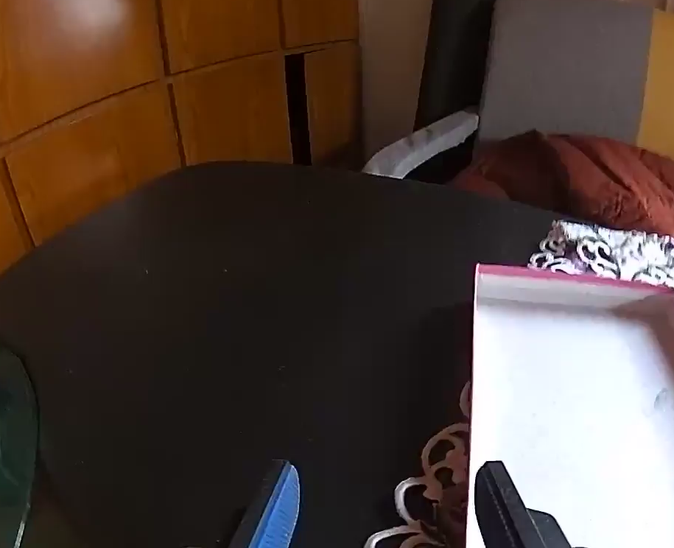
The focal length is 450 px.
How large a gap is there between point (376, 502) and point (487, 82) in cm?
103.9

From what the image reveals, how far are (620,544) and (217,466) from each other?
24.3 centimetres

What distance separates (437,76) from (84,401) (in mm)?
1126

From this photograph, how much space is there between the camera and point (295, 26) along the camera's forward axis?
112.7 centimetres

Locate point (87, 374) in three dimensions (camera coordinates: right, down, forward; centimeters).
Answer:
(-21.8, 7.7, 34.3)

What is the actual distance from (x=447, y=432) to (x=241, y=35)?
104.6 centimetres

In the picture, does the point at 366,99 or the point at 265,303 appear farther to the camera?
the point at 366,99

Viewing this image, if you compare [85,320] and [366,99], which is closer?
[85,320]

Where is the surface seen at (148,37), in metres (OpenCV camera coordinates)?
(-0.389, -0.495, 0.781)

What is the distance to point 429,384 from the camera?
11.87 inches

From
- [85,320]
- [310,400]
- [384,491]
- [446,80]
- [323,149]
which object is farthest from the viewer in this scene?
[323,149]

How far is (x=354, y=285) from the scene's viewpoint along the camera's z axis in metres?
0.414

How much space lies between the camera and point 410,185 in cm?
61.8

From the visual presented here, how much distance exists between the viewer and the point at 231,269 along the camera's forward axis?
0.461 m

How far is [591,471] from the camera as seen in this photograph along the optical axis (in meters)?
0.219

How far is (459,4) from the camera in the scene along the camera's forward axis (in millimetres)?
1031

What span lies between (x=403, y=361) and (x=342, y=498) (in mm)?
120

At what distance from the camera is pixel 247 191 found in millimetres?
646

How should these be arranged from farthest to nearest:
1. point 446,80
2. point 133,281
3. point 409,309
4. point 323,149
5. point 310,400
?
1. point 323,149
2. point 446,80
3. point 133,281
4. point 409,309
5. point 310,400

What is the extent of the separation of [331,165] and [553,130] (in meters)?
0.700

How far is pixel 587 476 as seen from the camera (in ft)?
0.710

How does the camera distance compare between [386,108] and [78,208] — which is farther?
[386,108]

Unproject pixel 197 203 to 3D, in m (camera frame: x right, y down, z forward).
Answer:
(-0.201, -0.106, 0.633)
